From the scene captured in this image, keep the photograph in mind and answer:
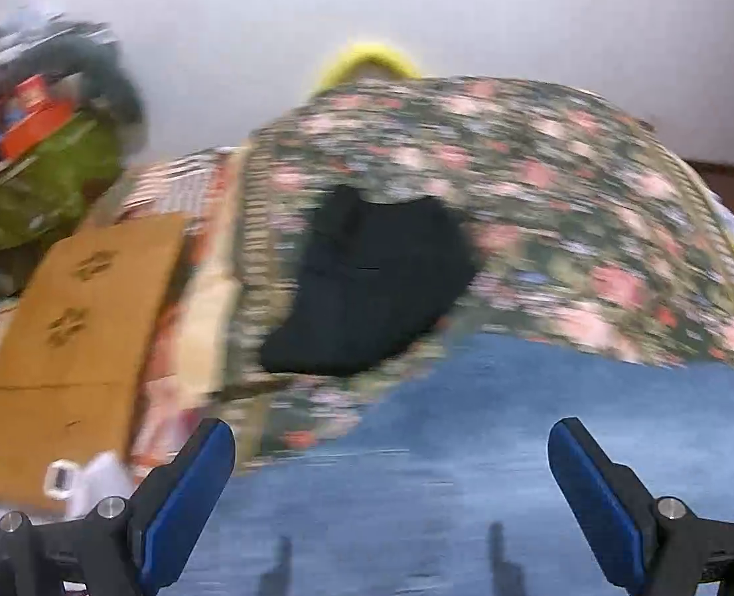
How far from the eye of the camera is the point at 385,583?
17.8 cm

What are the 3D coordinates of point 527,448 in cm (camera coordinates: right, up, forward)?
(9.5, -8.9, 21.7)

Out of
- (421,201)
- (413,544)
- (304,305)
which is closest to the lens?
(413,544)

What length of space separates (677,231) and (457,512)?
1.700ft

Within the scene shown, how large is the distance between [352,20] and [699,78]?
62.92 inches

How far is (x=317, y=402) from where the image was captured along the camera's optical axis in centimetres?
36.5

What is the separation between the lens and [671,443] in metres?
0.202

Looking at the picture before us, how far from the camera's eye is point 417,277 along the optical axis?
451 mm

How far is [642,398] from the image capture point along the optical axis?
23.5 cm

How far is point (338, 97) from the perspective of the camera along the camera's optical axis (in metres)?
0.690

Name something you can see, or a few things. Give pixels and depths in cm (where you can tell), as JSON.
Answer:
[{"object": "black garment", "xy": [369, 288], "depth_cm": 45.2}, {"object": "wooden board", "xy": [57, 335], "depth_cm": 46.3}, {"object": "green bag", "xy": [37, 181]}, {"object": "floral cover", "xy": [522, 201], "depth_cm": 44.3}]

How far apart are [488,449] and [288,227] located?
0.393 meters

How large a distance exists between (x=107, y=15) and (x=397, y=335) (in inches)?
60.21

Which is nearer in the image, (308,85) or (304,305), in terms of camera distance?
(304,305)

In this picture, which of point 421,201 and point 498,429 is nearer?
point 498,429

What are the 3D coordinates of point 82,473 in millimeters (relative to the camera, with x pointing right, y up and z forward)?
(-280, -166, 298)

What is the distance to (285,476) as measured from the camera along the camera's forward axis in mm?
254

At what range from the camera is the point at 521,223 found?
0.385 meters
